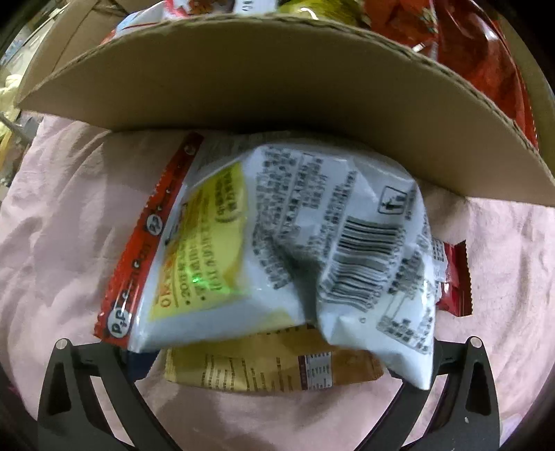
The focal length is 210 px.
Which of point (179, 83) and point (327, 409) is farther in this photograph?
point (327, 409)

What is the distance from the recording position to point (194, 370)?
7.6cm

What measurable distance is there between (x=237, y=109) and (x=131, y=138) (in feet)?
0.28

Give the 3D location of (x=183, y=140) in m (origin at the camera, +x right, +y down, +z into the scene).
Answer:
(-0.043, -0.046, 0.096)

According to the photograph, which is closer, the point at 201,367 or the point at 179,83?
the point at 179,83

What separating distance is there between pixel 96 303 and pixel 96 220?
0.05 metres

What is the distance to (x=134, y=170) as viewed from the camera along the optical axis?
0.10m

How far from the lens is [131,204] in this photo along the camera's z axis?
0.10 meters

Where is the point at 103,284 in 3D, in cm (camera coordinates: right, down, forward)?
(-9.0, 2.9, 8.9)

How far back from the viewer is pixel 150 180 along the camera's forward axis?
9.9cm

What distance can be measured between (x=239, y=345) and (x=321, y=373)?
1.47 inches

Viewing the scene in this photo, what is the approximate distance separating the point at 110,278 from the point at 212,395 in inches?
3.14

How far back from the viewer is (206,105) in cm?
6.5

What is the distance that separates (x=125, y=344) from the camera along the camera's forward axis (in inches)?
2.11

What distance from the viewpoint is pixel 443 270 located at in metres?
0.08

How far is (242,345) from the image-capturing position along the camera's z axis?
78mm

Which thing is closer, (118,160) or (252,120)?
(252,120)

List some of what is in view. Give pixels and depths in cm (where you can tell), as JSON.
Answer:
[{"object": "tan packet", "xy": [271, 368], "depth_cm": 7.6}, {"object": "red-ended bar", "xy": [454, 278]}]
